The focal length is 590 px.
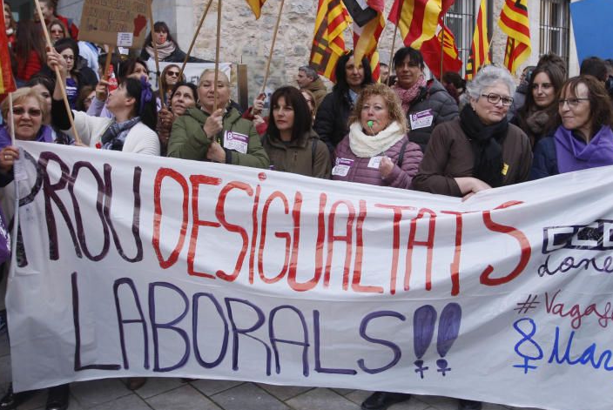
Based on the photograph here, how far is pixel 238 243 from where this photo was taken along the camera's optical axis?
3209mm

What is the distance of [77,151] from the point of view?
3.21 m

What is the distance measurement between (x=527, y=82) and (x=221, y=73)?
2548 millimetres

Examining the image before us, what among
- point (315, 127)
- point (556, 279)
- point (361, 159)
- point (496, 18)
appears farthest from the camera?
point (496, 18)

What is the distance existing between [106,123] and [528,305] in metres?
2.98

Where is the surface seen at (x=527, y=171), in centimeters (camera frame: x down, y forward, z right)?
(-19, 332, 125)

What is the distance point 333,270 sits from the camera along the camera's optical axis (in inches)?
123

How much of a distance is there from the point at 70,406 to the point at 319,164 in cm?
201

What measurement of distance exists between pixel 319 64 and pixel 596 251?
361cm

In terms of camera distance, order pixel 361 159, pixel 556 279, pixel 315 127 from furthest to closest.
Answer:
1. pixel 315 127
2. pixel 361 159
3. pixel 556 279

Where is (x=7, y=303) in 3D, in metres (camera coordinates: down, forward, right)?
(0.50, 3.16, -1.54)

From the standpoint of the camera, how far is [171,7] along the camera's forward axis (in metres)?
7.29

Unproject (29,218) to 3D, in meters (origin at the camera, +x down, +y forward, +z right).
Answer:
(0.07, 3.18, -1.45)

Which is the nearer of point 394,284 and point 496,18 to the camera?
point 394,284

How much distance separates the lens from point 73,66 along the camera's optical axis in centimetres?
567

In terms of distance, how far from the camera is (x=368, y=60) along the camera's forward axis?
16.6ft

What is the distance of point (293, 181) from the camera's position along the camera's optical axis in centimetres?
324

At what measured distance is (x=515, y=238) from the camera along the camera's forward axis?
2965mm

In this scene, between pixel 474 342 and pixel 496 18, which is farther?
pixel 496 18

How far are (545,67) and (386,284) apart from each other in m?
2.06

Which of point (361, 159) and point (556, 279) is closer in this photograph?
point (556, 279)

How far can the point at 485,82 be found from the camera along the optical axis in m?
3.19

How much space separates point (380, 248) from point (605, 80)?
329 cm
